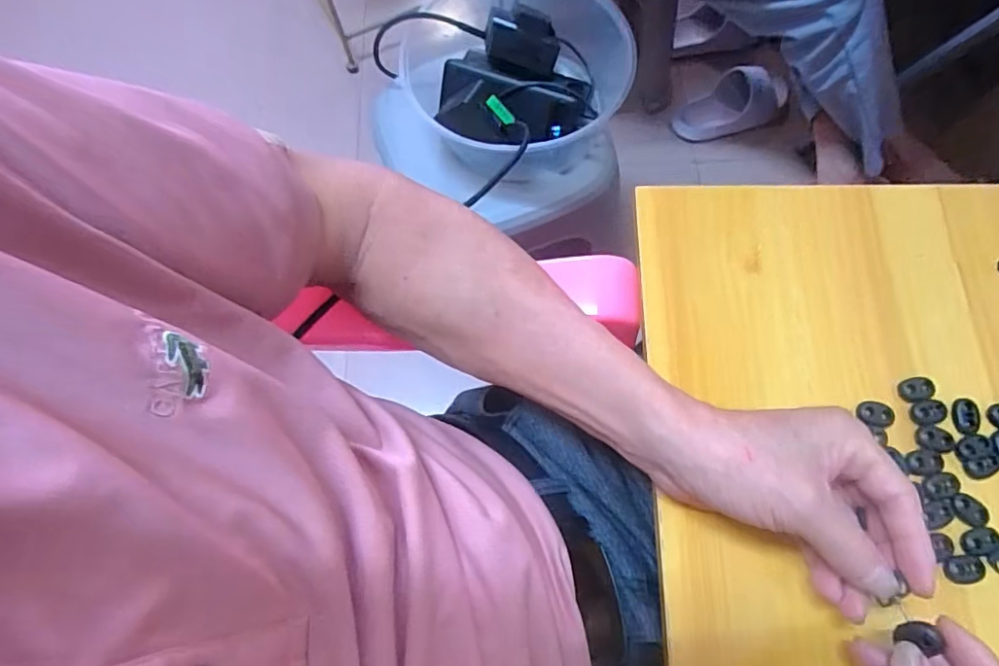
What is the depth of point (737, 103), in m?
0.980
